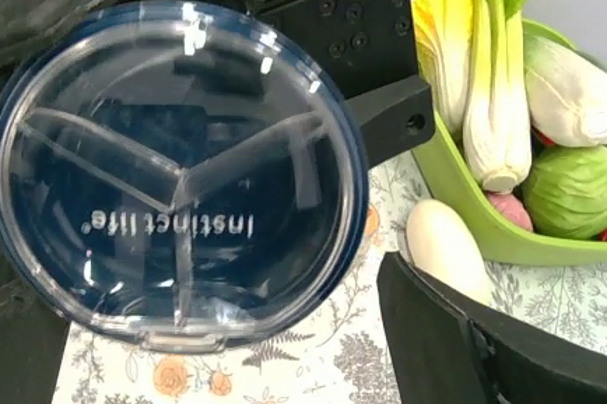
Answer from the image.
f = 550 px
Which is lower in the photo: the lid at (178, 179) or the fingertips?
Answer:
the fingertips
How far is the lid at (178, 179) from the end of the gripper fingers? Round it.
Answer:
approx. 0.05 meters
